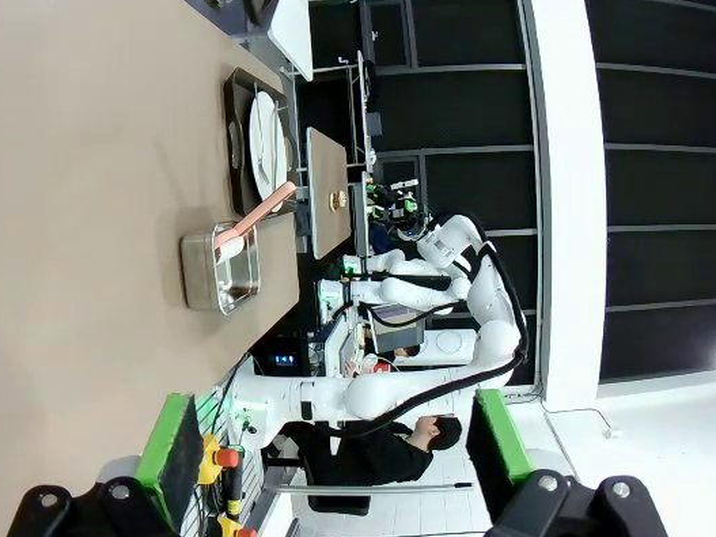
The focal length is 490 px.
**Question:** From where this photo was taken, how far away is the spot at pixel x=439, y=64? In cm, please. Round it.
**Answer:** 431 cm

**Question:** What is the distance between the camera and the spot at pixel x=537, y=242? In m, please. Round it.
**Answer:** 4.46 m

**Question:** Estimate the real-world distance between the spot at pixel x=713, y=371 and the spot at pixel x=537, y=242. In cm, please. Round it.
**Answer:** 258 cm

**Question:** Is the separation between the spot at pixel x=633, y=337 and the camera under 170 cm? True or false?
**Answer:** false

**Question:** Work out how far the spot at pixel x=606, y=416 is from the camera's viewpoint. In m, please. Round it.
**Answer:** 4.07 m

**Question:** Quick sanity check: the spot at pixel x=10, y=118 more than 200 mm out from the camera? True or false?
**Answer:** true

